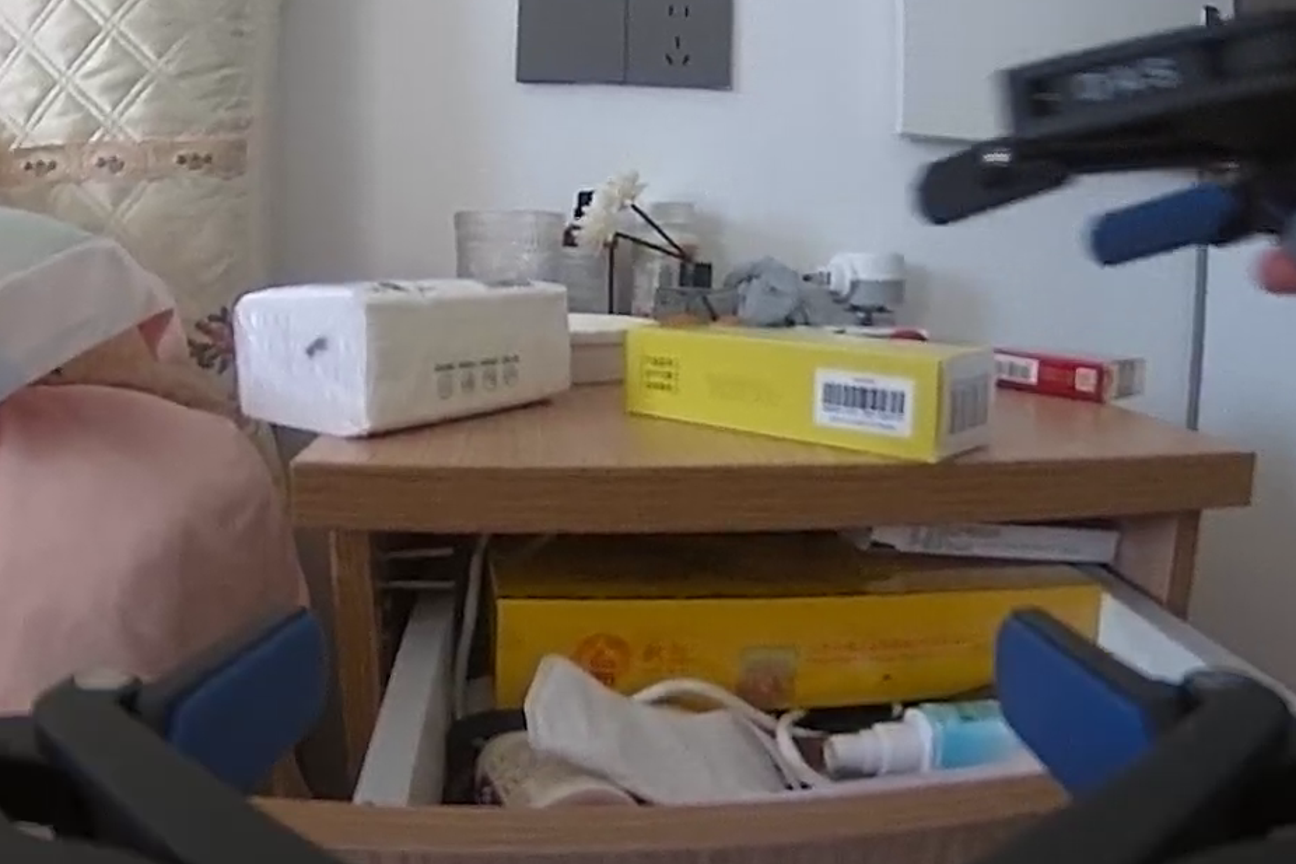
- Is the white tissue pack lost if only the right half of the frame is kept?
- Yes
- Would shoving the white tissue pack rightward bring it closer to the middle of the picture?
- Yes
